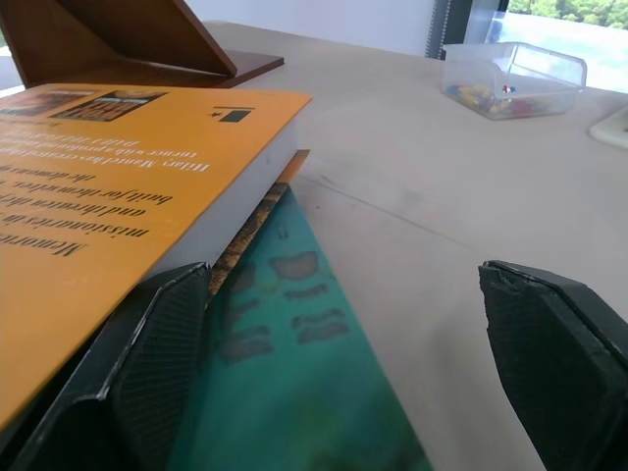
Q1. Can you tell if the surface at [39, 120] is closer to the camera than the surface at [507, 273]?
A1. no

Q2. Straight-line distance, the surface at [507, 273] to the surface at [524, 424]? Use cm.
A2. Roughly 3.2 cm.

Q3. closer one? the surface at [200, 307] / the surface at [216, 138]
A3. It looks like the surface at [200, 307] is nearer.

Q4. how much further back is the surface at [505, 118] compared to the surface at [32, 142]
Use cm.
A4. 18.3 cm more distance.

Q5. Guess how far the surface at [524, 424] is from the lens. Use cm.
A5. Roughly 7.6 cm.

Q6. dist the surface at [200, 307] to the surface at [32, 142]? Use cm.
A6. My estimate is 12.4 cm.

